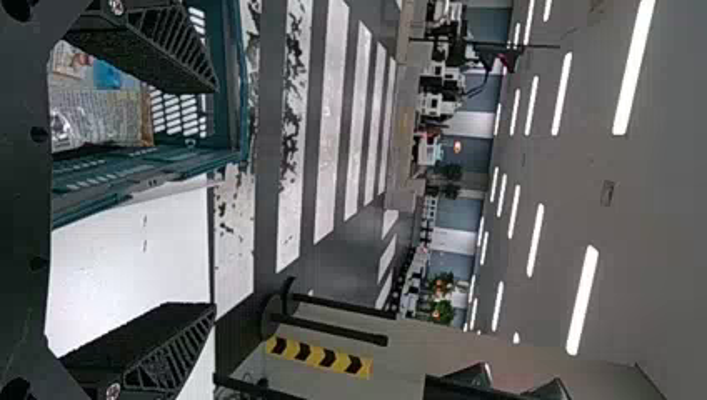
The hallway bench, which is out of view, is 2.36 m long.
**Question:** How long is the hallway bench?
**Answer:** 2.36 m

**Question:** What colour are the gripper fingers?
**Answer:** The gripper fingers are black.

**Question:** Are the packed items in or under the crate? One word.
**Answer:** In

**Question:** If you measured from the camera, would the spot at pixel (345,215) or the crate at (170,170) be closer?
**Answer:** The crate at (170,170)

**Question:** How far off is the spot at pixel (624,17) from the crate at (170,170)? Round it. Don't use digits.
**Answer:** Four hundred eighty-nine centimetres

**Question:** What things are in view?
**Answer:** Crate, gripper fingers, striped floor, ceiling lights, plants

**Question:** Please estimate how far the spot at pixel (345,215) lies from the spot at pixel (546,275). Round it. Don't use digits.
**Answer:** Three hundred twelve centimetres

